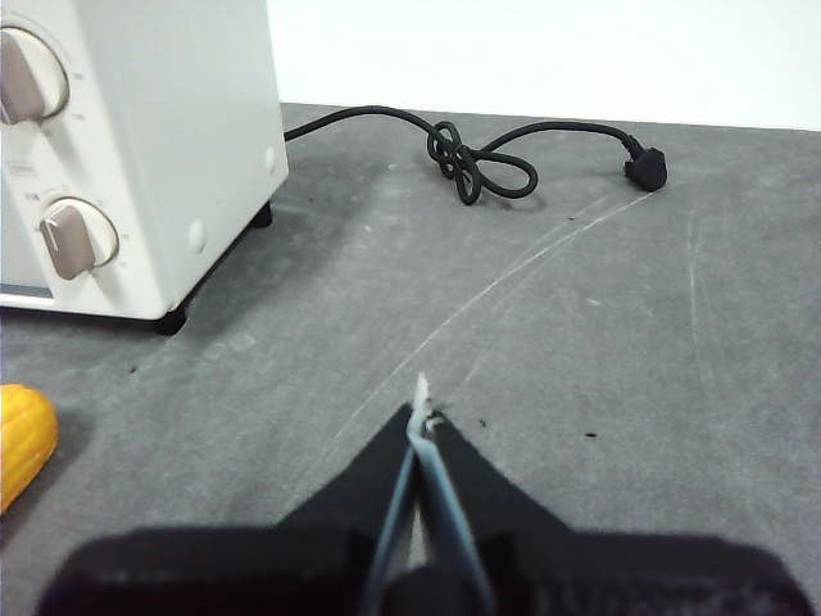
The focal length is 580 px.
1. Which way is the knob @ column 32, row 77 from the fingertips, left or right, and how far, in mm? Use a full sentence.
The lateral move that lines the hand up with the knob @ column 32, row 77 is 156 mm left.
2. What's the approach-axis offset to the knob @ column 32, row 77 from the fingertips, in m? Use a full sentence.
To be level with the knob @ column 32, row 77, the gripper must still advance 0.136 m.
